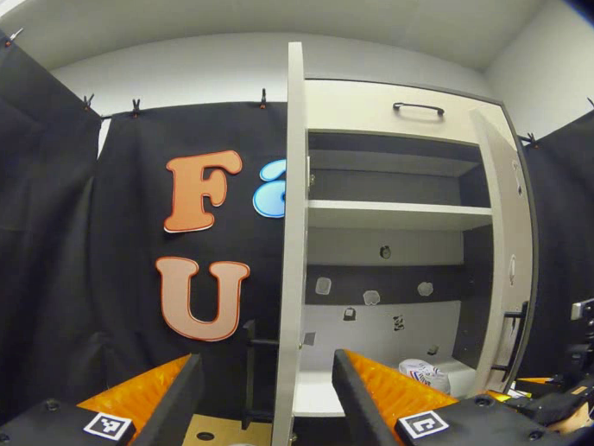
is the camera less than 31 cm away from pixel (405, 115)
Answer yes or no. no
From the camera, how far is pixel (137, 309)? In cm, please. approx. 82.1 cm
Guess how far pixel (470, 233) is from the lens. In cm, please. approx. 75.0 cm
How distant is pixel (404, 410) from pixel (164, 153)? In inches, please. approx. 44.2 in
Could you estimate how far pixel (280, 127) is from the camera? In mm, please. approx. 1029 mm
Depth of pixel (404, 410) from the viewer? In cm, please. approx. 7.5 cm
